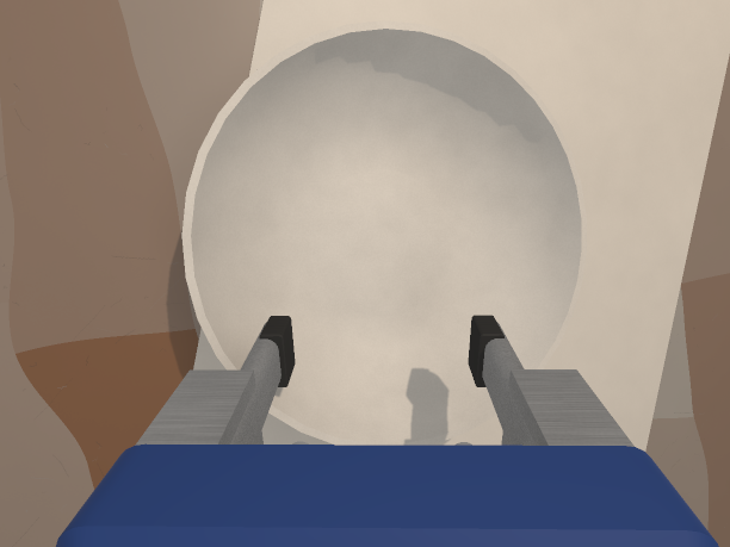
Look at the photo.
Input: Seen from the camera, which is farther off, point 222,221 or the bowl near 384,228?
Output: My answer is the bowl near 384,228.
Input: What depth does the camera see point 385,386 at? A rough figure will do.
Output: About 20 cm from the camera.
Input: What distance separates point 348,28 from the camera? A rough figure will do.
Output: I'd estimate 16 cm.
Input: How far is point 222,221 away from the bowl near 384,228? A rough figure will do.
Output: About 8 cm, straight-line.
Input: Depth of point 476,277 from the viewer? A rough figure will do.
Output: It's about 22 cm away.
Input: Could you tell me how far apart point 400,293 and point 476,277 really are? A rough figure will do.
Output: That's roughly 4 cm.
